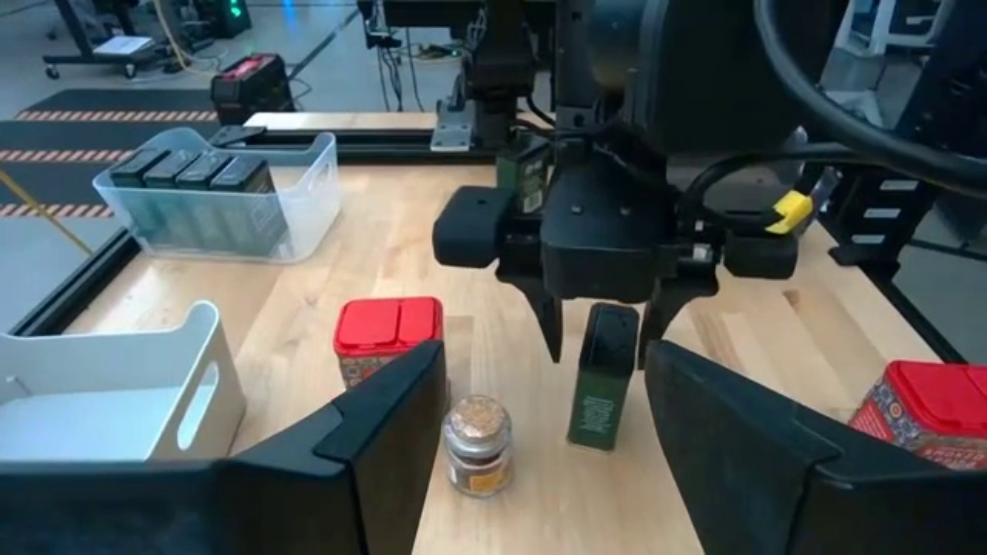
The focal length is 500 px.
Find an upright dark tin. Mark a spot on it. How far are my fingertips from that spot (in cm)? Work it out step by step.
Where the fingertips would meet: pixel (543, 369), depth ≈ 11.0 cm
Upright dark tin: pixel (600, 378), depth ≈ 28.5 cm
Forward = object depth - fingertip depth = 28.5 - 11.0 = 17.5 cm
Right of the fingertips ≈ 4.9 cm
Down from the fingertips ≈ 3.6 cm
Distance = sqrt(forward^2 + right^2 + down^2) = sqrt(17.5^2 + 4.9^2 + 3.6^2) = 18.5 cm
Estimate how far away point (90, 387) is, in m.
0.36
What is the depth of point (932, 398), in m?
0.26
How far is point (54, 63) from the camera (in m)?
3.55
